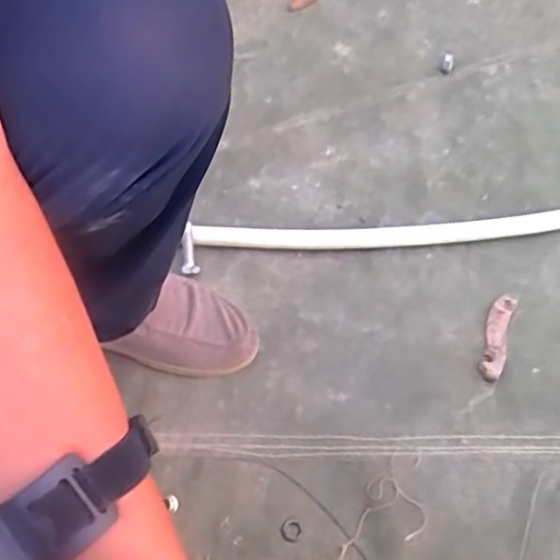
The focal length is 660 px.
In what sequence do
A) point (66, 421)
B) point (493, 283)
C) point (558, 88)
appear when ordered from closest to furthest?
point (66, 421) → point (493, 283) → point (558, 88)

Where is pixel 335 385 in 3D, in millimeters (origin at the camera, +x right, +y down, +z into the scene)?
(56, 106, 668)

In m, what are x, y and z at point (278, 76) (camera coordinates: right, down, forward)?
(-0.002, -0.274, 0.893)

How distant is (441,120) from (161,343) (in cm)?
43.8

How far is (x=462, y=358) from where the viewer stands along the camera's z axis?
0.68m

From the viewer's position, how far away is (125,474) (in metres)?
0.29

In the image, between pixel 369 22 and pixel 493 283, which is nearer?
pixel 493 283

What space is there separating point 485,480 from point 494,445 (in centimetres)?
3.5

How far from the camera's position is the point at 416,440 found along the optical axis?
2.071 feet

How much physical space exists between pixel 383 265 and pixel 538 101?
0.31 metres

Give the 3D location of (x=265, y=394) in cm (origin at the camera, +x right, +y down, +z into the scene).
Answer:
(-1.5, 11.5, 66.6)

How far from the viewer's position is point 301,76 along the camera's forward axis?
885 mm

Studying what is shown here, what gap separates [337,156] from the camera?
0.81m

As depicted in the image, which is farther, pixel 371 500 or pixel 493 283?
pixel 493 283

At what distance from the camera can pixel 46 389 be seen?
27.7 centimetres

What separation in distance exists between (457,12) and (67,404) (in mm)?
818

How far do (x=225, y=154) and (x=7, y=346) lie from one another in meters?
0.57

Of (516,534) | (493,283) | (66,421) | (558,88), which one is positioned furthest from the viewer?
(558,88)

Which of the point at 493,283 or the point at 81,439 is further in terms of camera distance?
the point at 493,283

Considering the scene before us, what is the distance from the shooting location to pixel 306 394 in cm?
66.5

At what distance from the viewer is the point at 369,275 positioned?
732mm

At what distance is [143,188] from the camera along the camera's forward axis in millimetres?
336

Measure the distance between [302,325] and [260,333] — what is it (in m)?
0.05
